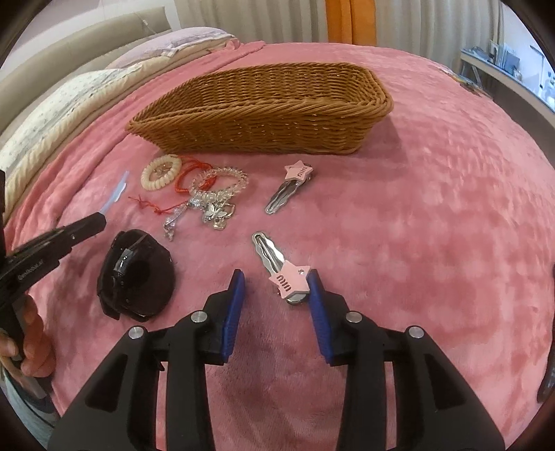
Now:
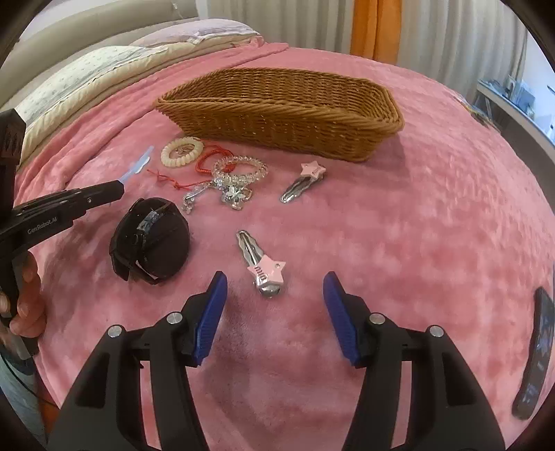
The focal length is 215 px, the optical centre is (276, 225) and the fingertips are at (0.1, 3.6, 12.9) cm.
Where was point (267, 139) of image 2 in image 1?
[247, 144]
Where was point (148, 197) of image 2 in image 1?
[128, 229]
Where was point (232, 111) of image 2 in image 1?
[202, 121]
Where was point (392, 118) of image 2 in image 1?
[378, 99]
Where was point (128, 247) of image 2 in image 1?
[112, 287]
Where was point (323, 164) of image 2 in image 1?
[309, 162]
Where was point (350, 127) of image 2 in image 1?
[332, 116]
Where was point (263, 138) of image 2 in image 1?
[243, 144]
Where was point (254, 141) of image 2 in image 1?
[234, 148]
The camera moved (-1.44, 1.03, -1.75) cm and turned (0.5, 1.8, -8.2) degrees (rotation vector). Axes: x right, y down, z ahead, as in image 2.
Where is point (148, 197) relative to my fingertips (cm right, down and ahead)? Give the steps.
Same point in image 1: (128, 229)
Lens distortion: too large to triangulate
Depth ≈ 18.2 cm
Right of the camera ≈ -12.6 cm
Down from the camera ≈ -2.7 cm
Offset = (right, down, depth) - fingertips = (-12.6, -2.7, 18.2) - (0.1, 3.6, 12.9) = (-12.7, -6.3, 5.3) cm
Between the fingers? no
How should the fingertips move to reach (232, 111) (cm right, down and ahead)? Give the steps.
Same point in image 1: (202, 121)
Lens distortion: too large to triangulate
Depth ≈ 17.6 cm
Right of the camera ≈ -4.1 cm
Down from the camera ≈ -10.6 cm
Offset = (right, down, depth) - fingertips = (-4.1, -10.6, 17.6) - (0.1, 3.6, 12.9) = (-4.2, -14.2, 4.7) cm
Between the fingers? no
